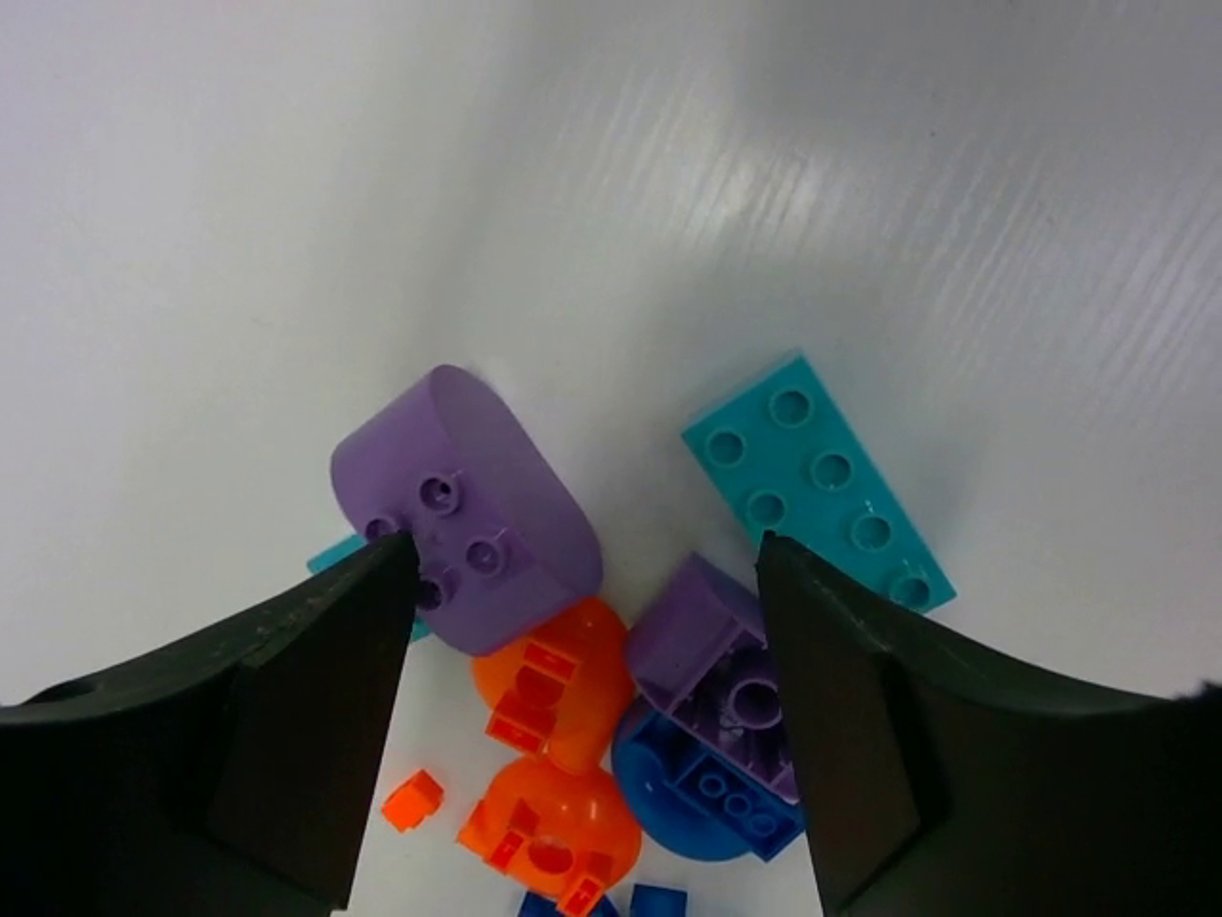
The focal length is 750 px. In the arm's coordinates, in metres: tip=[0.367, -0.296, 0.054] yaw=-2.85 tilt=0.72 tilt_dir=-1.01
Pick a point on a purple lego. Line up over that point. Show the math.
Purple lego: pixel (443, 467)
Spot straight below the gripper: (626, 504)
Error right in the picture ~ -0.031 m
Error up in the picture ~ 0.015 m
Picture right, in the arm's axes = (cos(yaw), sin(yaw)) = (cos(-2.85), sin(-2.85)) = (-0.958, -0.287)
Picture up, in the arm's axes = (-sin(yaw), cos(yaw)) = (0.287, -0.958)
Move = error right * picture right + error up * picture up = -0.031 * (-0.958, -0.287) + 0.015 * (0.287, -0.958) = (0.034, -0.005) m
Goal = tip + move = (0.367, -0.296) + (0.034, -0.005) = (0.401, -0.301) m
Distance to move = sqrt(0.034**2 + (-0.005)**2) = 0.034 m
Lined up before the move (within 0.02 m)? 0.034 >= 0.02, so no
